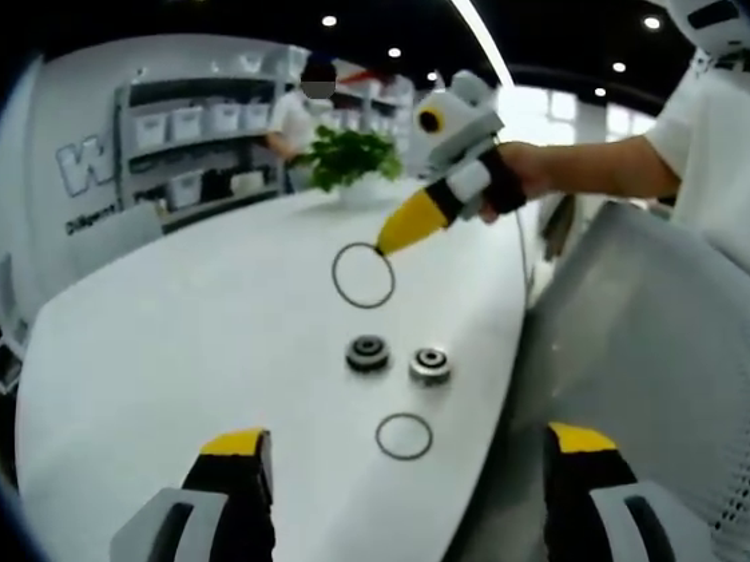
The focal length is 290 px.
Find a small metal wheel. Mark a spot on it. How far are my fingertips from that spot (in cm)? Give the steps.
Where the fingertips would meet: at (409, 434), depth ≈ 11.6 cm
Small metal wheel: at (366, 355), depth ≈ 26.5 cm
Ahead = object depth - fingertip depth = 26.5 - 11.6 = 14.9 cm
Right of the fingertips ≈ -3.6 cm
Down from the fingertips ≈ -0.7 cm
Distance = sqrt(ahead^2 + right^2 + down^2) = sqrt(14.9^2 + (-3.6)^2 + (-0.7)^2) = 15.3 cm
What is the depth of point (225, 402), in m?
0.22
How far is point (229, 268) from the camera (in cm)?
49.4
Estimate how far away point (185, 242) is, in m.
0.69
